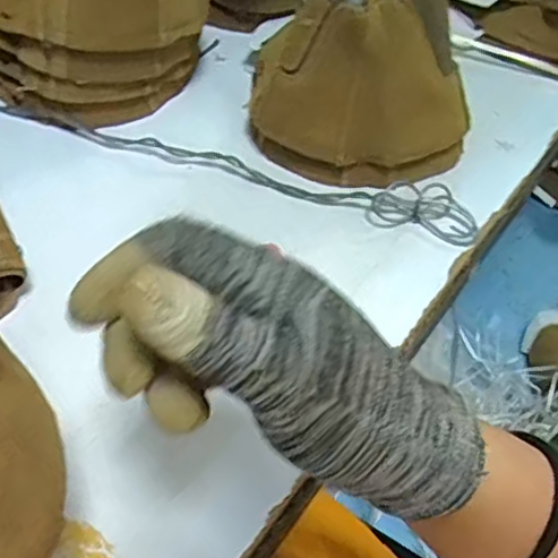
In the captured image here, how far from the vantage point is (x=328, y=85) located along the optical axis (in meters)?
0.51

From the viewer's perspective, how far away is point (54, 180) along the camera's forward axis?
0.60 meters

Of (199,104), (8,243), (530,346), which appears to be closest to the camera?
(8,243)

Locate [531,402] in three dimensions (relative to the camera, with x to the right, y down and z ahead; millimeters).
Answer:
(451, 220, 1254)

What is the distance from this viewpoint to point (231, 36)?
2.245ft

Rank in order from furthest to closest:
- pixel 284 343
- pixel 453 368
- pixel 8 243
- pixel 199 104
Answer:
1. pixel 453 368
2. pixel 199 104
3. pixel 8 243
4. pixel 284 343

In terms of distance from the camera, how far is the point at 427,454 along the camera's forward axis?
24.1 cm

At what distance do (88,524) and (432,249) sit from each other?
0.996ft

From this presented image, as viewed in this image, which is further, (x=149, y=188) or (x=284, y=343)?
(x=149, y=188)

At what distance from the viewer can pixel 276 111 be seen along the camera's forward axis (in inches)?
21.46

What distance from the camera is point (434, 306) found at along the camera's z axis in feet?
1.63

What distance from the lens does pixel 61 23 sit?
52.0 centimetres

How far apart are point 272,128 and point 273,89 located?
0.105ft

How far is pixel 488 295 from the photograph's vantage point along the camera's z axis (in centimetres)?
151.1

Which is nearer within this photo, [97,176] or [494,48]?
[97,176]

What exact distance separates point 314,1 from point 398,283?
20.7 centimetres

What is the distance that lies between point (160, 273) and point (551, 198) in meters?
1.70

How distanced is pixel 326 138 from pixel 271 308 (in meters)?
0.32

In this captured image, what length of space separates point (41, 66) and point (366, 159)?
0.27 metres

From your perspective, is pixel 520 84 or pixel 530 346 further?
pixel 530 346

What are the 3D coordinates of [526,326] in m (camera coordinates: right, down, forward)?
(0.529, 0.101, 1.494)

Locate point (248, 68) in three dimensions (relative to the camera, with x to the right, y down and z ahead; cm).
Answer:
(-2.9, -19.9, 66.3)

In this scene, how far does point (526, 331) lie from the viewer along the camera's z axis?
1.48m
